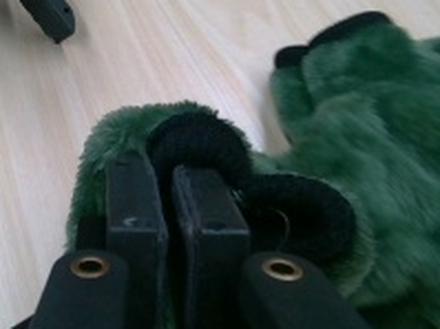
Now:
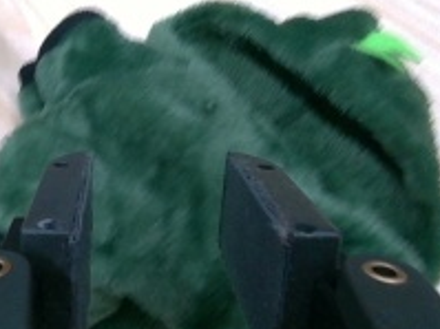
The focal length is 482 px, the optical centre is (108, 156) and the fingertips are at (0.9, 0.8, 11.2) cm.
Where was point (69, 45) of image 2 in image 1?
[359, 41]
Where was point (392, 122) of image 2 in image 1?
out of view
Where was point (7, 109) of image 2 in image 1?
[243, 86]
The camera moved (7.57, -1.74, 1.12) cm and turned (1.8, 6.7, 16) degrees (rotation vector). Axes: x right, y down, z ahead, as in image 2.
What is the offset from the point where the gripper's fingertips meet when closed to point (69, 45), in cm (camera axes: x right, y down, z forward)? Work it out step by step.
In image 1: (359, 41)
Lens distortion: small
With the camera's turn undone = (359, 41) rotated by (-1.8, -6.7, -16) degrees = (254, 8)
Disparity in x = 254 - 69 = 185 px
Pixels from centre = 254 - 108 = 146 px
Depth = (focal length * move right - pixels from centre * move ahead) / disparity = (482 * 7.57 - 146 * 1.12) / 185 = (3648.74 - 163.52) / 185 = 3485.22 / 185 = 18.8 cm
Right of the camera = (x - centre x) * depth / focal length = (69 - 108) * 18.8 / 482 = -1.5 cm
Down from the camera = (y - centre y) * depth / focal length = (45 - 156) * 18.8 / 482 = -4.3 cm
Offset = (right, down, depth) - fingertips = (-1.5, -4.3, 18.8) - (0.9, 0.8, 11.2) = (-2.4, -5.1, 7.6) cm
If I closed now, would that point be between the fingertips? no
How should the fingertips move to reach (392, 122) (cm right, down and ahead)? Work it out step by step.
In image 1: out of view, so can't triangulate
Depth by eye: about 16.2 cm
Right of the camera = (x - centre x) * depth / focal length = (392 - 108) * 16.2 / 482 = 9.5 cm
Down from the camera = (y - centre y) * depth / focal length = (122 - 156) * 16.2 / 482 = -1.1 cm
Offset = (right, down, depth) - fingertips = (9.5, -1.1, 16.2) - (0.9, 0.8, 11.2) = (8.6, -1.9, 5.0) cm
If I closed now, would that point be between the fingertips? no
